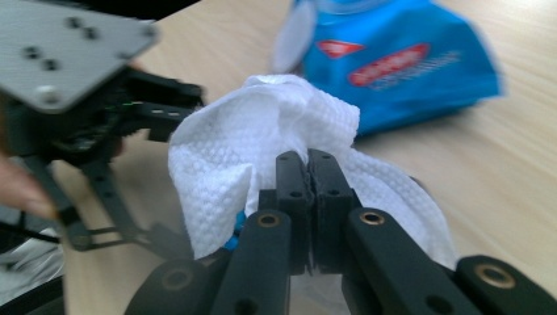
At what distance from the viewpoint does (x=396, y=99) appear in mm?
186

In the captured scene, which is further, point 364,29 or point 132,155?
point 132,155

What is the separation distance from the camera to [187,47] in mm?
357

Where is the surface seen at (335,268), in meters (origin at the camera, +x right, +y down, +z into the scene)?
(0.014, 0.028, 0.072)

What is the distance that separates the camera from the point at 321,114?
0.10 meters

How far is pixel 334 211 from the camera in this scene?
0.07 metres

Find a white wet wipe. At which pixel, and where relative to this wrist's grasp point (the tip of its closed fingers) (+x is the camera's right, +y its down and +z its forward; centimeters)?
[276, 124], offset (-0.9, -1.8, -0.9)

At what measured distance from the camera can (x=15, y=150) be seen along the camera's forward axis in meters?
0.14

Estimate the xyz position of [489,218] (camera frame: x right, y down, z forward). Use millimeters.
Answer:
(122, 36, 163)

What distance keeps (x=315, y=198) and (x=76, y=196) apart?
9.75 inches

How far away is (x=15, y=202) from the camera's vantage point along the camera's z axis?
0.453 ft

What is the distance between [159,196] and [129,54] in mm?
128

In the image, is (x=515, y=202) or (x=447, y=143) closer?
(x=515, y=202)

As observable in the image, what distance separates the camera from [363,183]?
9.8 cm

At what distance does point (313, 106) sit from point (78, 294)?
0.20m

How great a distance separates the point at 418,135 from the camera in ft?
0.68

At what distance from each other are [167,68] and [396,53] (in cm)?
26.3
